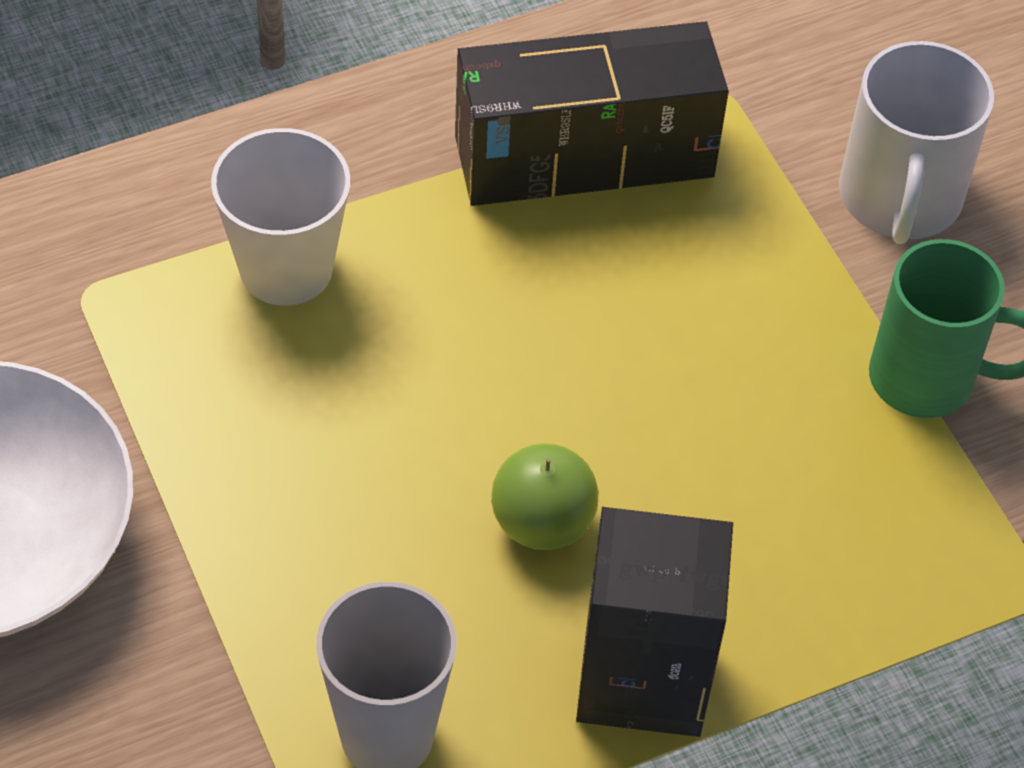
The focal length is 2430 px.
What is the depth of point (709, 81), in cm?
157.3
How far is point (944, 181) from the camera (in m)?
1.576
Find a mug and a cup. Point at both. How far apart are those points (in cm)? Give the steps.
Mug: at (907, 165), depth ≈ 156.2 cm
Cup: at (282, 199), depth ≈ 157.4 cm
Difference in the image plane ≈ 40.3 cm
Depth difference = 157.4 − 156.2 = 1.2 cm
Straight-line distance = √(difference in the image plane² + depth difference²) = √(40.3² + 1.2²) = 40.3 cm
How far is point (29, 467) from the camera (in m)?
1.482
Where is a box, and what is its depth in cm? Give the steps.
Position in the image: (589, 112)
Opposite edges: (455, 128), (727, 97)
Span in pixels = √((727 − 455)² + (128 − 97)²) = 274 px
True span ≈ 18.2 cm
Distance = focal length × true span / span in pixels = 2430 × 18.2 / 274 = 161.4 cm
